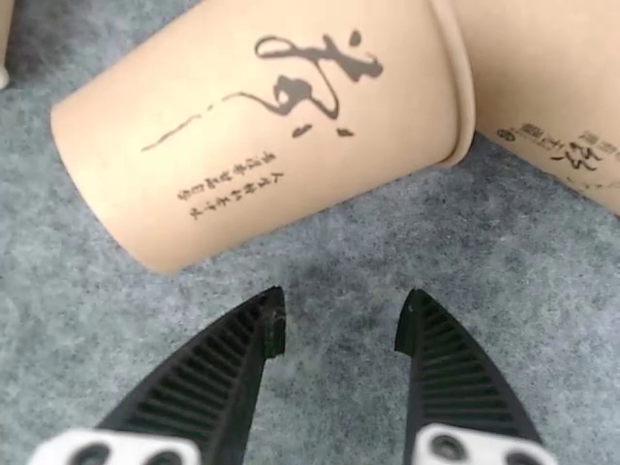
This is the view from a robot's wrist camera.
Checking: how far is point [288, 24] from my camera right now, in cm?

About 9 cm from the camera.

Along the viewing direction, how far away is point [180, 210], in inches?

About 4 in.

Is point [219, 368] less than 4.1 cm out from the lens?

No.

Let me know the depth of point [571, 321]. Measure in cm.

It's about 15 cm away.

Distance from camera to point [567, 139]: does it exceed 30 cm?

No.

